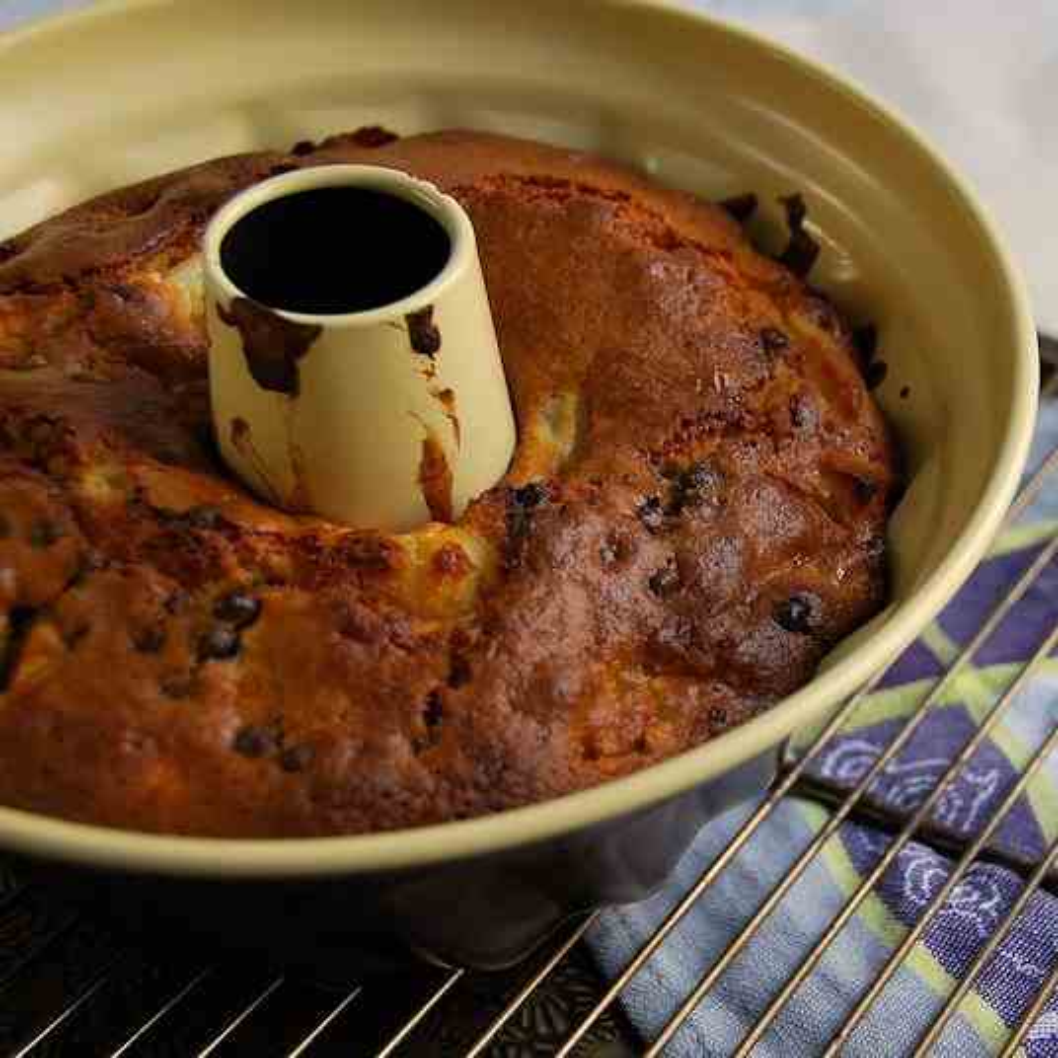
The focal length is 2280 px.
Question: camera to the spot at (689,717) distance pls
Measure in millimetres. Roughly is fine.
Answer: 436 mm

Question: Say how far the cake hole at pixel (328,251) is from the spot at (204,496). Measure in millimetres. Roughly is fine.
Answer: 54 mm

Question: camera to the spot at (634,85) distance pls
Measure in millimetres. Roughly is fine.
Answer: 539 mm

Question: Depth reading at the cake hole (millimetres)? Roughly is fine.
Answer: 449 mm

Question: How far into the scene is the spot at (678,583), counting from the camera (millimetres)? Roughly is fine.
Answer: 444 mm

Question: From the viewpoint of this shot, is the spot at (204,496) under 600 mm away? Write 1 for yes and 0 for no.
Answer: 1

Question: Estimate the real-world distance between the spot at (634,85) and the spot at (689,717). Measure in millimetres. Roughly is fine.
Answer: 174 mm

